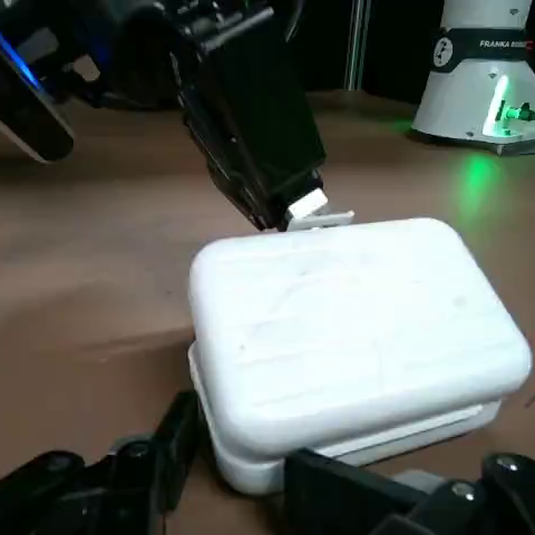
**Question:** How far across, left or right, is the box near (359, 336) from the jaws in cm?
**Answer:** 3.7 to the right

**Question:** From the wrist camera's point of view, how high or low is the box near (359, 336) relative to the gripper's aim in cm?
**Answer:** 3.2 up

